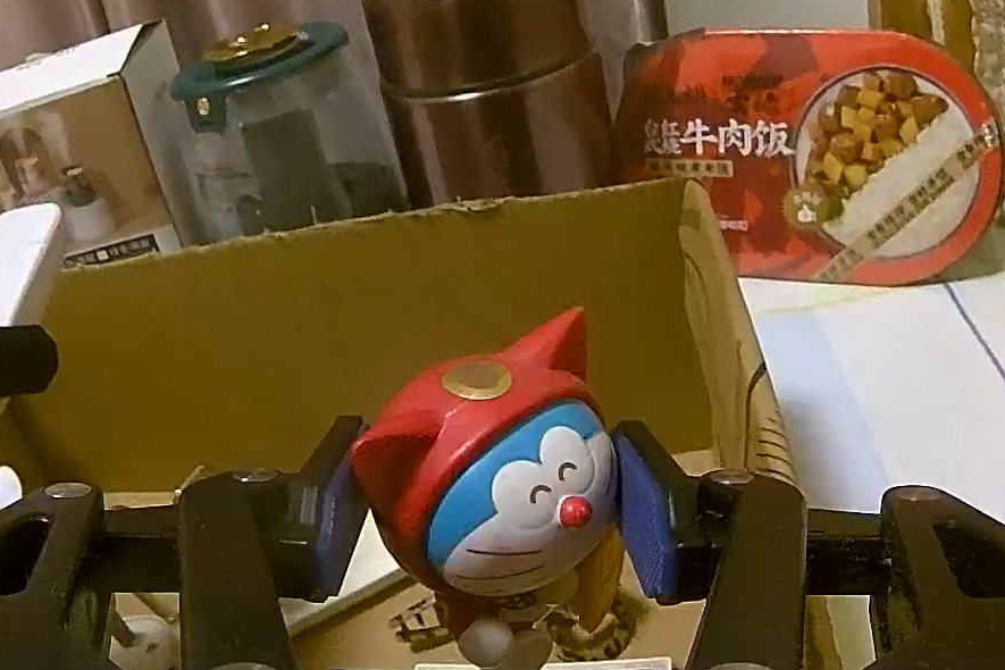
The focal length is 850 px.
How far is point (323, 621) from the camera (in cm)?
30.2
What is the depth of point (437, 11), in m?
0.384
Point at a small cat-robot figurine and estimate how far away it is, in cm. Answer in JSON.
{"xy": [490, 468], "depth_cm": 11.8}
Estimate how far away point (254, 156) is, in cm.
42.5
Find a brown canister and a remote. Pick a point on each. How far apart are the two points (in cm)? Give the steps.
Brown canister: pixel (490, 67), depth ≈ 39.2 cm
Remote: pixel (10, 277), depth ≈ 21.7 cm
Offset in the image plane ≈ 16.5 cm
Depth offset = 39.2 - 21.7 = 17.5 cm
Total distance = √(offset in the image plane² + depth offset²) = √(16.5² + 17.5²) = 24.1 cm
